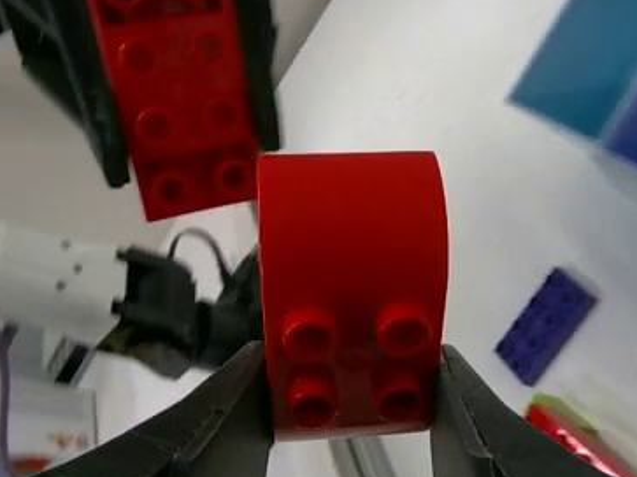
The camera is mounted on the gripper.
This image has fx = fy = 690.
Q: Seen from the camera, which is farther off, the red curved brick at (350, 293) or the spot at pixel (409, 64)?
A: the spot at pixel (409, 64)
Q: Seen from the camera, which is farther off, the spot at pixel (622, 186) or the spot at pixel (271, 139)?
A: the spot at pixel (622, 186)
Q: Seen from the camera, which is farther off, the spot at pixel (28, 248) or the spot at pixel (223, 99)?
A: the spot at pixel (28, 248)
